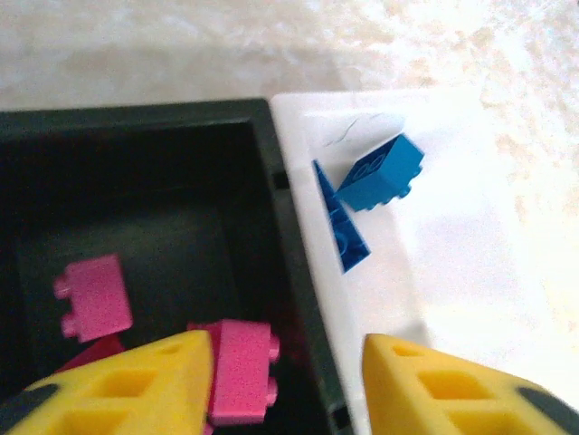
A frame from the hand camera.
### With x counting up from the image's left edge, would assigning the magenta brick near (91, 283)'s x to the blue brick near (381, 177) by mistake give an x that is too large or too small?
too small

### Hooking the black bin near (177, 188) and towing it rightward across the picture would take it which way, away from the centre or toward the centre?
toward the centre

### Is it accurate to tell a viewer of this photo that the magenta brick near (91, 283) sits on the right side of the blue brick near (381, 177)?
no

